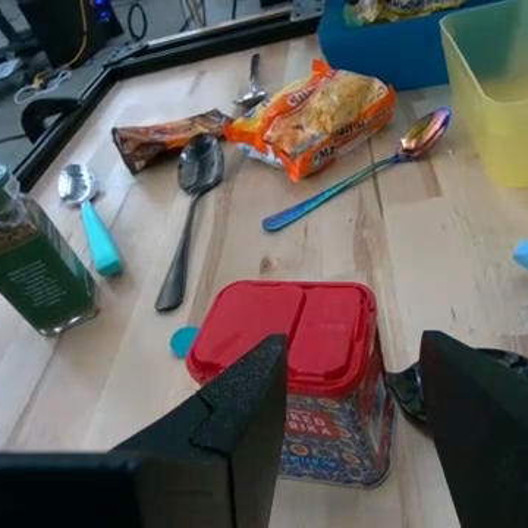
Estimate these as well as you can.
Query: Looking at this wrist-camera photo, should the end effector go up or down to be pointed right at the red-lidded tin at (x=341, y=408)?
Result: down
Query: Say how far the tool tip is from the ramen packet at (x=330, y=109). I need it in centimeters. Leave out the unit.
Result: 31.2
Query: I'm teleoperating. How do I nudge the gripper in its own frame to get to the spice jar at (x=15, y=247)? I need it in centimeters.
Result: 18.5 left, then 2.7 down, then 16.8 forward
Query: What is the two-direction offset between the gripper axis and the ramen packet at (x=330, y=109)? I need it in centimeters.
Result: 0.5 right, then 4.6 up
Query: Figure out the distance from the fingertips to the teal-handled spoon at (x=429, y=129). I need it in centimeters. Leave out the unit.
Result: 30.3
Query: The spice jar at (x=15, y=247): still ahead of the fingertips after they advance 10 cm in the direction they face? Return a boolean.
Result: True
